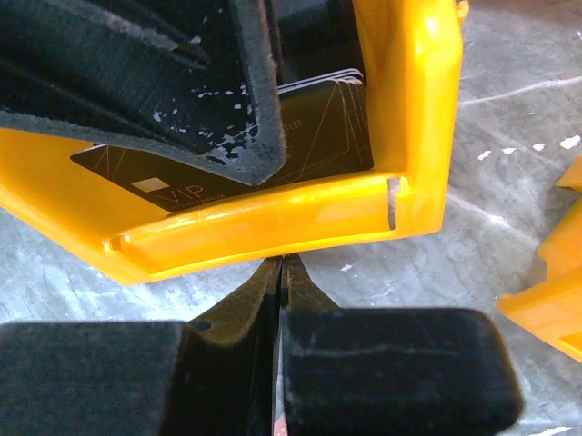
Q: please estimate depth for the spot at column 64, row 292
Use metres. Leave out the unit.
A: 0.179
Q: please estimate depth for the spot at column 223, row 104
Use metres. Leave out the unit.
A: 0.069
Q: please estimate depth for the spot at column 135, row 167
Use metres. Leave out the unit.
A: 0.116
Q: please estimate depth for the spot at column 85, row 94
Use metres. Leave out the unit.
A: 0.062
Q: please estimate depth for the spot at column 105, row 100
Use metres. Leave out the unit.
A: 0.064
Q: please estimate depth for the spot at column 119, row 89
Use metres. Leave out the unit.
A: 0.062
